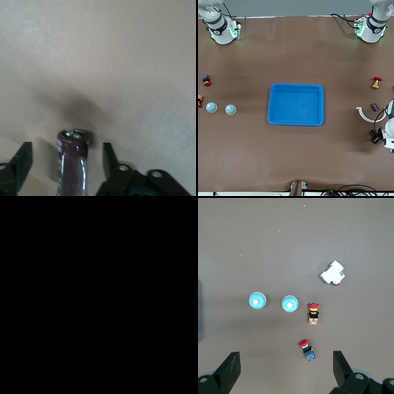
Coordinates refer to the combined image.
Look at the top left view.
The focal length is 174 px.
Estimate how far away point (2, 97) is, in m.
0.168
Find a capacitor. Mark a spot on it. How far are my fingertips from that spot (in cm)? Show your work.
Where the fingertips would meet: at (67, 156), depth ≈ 16.4 cm
Capacitor: at (72, 162), depth ≈ 14.1 cm
Forward = object depth − fingertip depth = 14.1 − 16.4 = -2.3 cm
Right of the fingertips ≈ 0.6 cm
Down from the fingertips ≈ -0.4 cm
Distance = √(forward² + right² + down²) = √((-2.3)² + 0.6² + (-0.4)²) = 2.4 cm
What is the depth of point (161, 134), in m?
0.166
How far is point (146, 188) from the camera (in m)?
0.101
